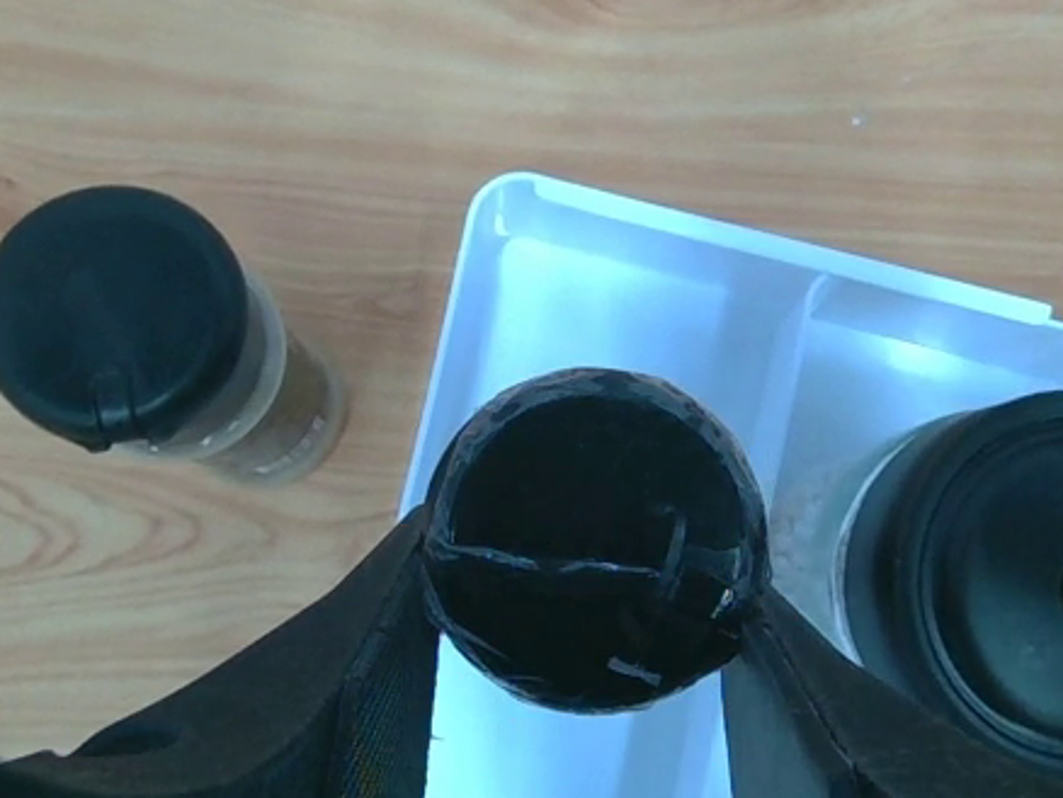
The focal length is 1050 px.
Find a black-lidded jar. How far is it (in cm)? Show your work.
Location: (141, 350)
Edges: (58, 434), (250, 274)
Apparent span = √((250 - 58)² + (434 - 274)²) = 250 px
Physical span ≈ 3.8 cm
Depth = focal length × physical span / apparent span = 1050 × 3.8 / 250 = 16.0 cm
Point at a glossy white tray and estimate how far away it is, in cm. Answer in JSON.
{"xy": [833, 348], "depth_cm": 27.3}
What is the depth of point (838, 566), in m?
0.168
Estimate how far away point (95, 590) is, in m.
0.255
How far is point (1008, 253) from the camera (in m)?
0.285
